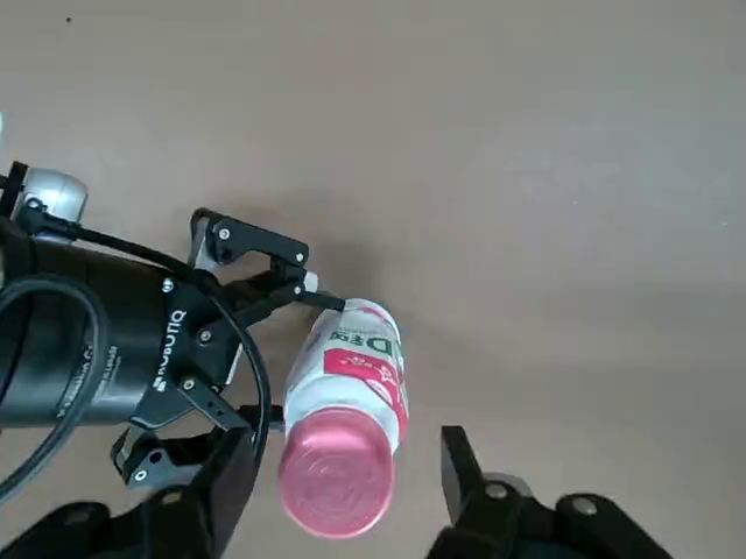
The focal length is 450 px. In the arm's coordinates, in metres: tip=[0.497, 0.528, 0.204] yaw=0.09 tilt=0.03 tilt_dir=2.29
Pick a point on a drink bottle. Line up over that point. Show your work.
Drink bottle: pixel (351, 365)
Where the gripper would land: (349, 439)
Offset right in the picture ≈ -0.002 m
Offset up in the picture ≈ 0.016 m
Picture right, in the arm's axes = (cos(yaw), sin(yaw)) = (cos(0.09), sin(0.09)) = (0.996, 0.090)
Picture up, in the arm's axes = (-sin(yaw), cos(yaw)) = (-0.090, 0.996)
Move = offset right × picture right + offset up × picture up = -0.002 × (0.996, 0.090) + 0.016 × (-0.090, 0.996) = (-0.003, 0.016) m
New position = tip + move = (0.497, 0.528) + (-0.003, 0.016) = (0.494, 0.544) m
Length of the move = √((-0.003)² + 0.016²) = 0.016 m
Lined up to begin with (within 0.02 m)? 0.016 < 0.02, so yes
